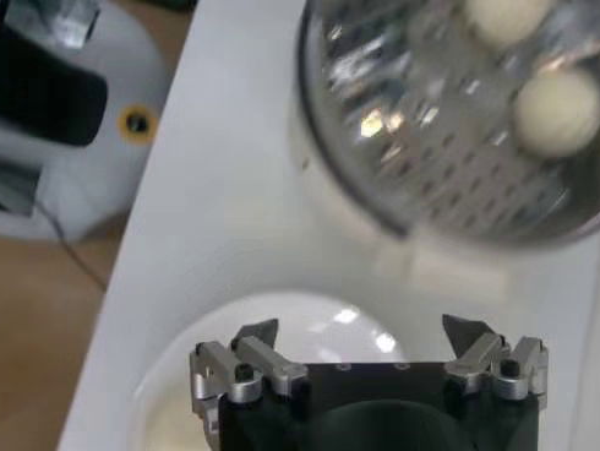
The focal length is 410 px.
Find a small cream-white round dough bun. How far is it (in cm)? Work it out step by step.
Position in the image: (557, 113)
Edge pixels: (558, 70), (558, 157)
Size in the image = 157 - 70 = 87 px
Actual size ≈ 7.8 cm
Depth = focal length × actual size / size in the image = 410 × 7.8 / 87 = 36.8 cm
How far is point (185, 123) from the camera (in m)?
0.438
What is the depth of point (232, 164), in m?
0.445
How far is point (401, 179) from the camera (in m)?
0.334
